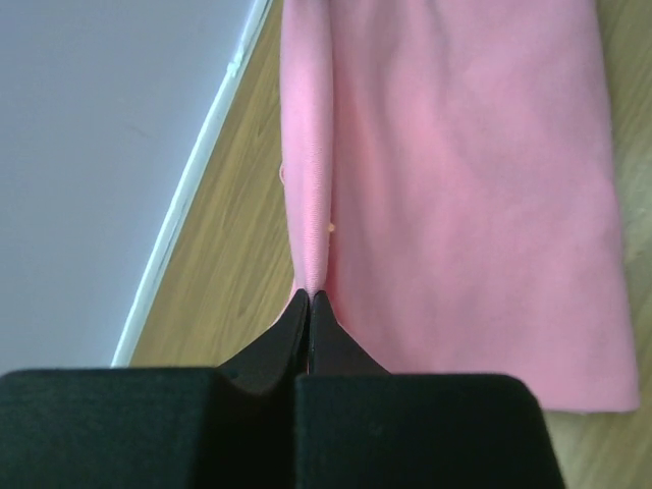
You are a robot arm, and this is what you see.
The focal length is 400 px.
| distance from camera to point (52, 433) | 3.1 cm. |
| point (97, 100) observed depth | 37.8 cm. |
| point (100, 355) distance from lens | 48.3 cm. |
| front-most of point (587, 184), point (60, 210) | Point (587, 184). |
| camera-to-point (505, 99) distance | 21.3 cm. |
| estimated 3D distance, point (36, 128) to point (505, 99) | 38.7 cm. |
